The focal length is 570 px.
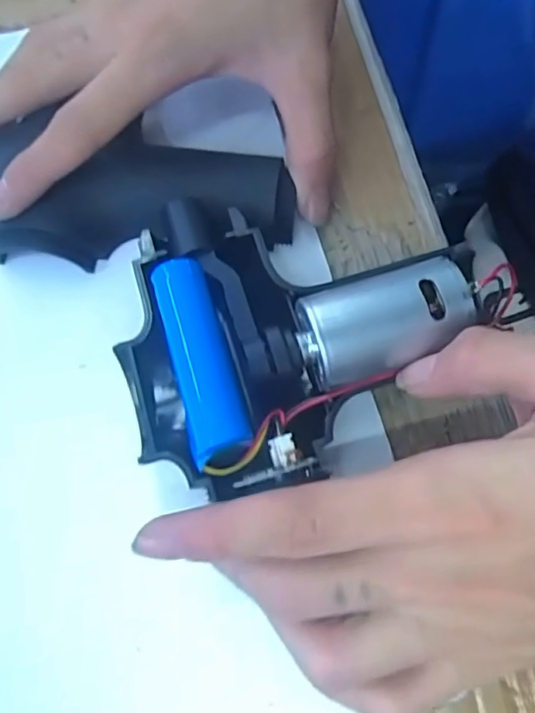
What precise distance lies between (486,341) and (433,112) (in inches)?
15.32

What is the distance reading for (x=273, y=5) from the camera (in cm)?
20.4

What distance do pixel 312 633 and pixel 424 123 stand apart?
17.93 inches

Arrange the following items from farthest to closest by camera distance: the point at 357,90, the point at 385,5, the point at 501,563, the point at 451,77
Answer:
the point at 451,77 → the point at 385,5 → the point at 357,90 → the point at 501,563

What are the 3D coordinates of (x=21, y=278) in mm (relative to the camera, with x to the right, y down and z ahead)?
(-103, -33, 245)

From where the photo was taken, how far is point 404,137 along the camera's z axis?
0.259 m

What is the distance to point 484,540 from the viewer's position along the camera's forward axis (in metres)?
0.155

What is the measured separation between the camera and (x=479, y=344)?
6.79 inches

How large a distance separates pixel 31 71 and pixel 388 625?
239mm

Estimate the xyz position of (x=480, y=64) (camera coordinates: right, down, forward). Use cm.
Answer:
(17.8, -24.4, 45.0)

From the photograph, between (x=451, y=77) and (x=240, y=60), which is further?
(x=451, y=77)

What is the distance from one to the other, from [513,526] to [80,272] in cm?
18.8

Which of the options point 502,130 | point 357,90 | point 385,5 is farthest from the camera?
point 502,130

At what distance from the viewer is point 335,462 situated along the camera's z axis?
0.719ft

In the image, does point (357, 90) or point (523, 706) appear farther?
point (357, 90)

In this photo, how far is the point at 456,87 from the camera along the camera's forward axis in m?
0.468

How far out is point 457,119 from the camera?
0.499 m

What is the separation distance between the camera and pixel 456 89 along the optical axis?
0.469m

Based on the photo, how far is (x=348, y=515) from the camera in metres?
0.161

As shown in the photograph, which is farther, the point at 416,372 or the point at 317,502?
the point at 416,372

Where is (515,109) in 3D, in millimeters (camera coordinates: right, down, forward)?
(231, -230, 503)

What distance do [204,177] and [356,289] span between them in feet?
0.279

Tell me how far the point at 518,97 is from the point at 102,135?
430 mm
